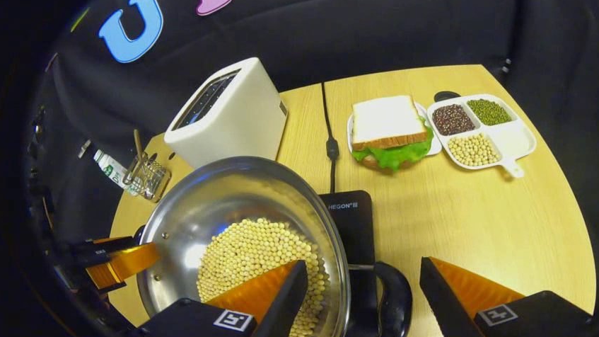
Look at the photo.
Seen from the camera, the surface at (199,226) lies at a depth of 28.7cm.
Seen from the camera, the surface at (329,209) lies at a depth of 25.6cm.
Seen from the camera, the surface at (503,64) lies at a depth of 48.1cm.
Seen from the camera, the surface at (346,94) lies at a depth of 47.1cm.
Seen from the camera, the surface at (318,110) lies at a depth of 46.8cm.
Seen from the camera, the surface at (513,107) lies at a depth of 25.8cm.
